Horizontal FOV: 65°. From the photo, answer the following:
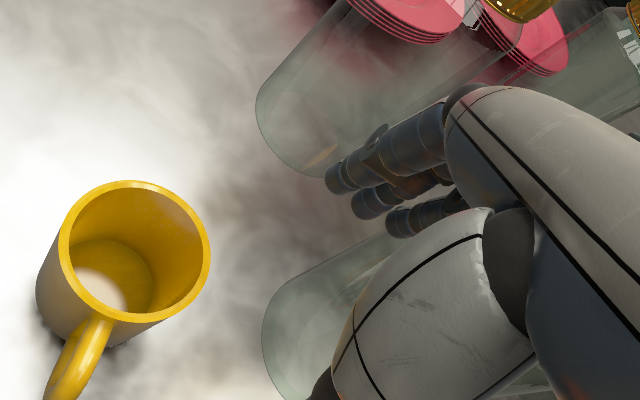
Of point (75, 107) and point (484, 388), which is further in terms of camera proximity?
point (75, 107)

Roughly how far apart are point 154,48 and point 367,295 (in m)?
0.35

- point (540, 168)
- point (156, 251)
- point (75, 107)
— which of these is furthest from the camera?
point (75, 107)

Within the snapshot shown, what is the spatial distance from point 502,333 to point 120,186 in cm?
20.7

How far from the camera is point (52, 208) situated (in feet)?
0.96

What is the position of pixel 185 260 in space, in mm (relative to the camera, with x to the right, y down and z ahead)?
(-72, 32, 270)

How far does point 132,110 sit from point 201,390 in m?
0.19

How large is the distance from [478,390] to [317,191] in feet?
1.12

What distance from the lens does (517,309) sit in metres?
0.08

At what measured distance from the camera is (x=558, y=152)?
0.08m

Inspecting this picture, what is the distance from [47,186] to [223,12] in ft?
0.75

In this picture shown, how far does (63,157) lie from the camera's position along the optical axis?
0.31 m

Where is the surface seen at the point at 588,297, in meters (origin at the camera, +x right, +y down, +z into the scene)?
(0.034, 0.012, 0.063)

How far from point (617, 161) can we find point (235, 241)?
0.30 m

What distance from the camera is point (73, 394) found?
21.0cm

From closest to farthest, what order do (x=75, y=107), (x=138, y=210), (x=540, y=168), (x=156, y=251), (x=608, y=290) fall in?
1. (x=608, y=290)
2. (x=540, y=168)
3. (x=138, y=210)
4. (x=156, y=251)
5. (x=75, y=107)

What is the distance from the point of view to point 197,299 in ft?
1.06

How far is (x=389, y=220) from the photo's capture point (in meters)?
0.21

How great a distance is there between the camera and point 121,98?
1.145 feet

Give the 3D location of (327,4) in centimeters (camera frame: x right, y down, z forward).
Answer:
(0.8, -21.1, 54.4)

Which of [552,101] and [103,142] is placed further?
[103,142]

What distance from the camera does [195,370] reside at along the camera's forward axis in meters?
0.30

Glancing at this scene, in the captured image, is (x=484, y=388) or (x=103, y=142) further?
(x=103, y=142)
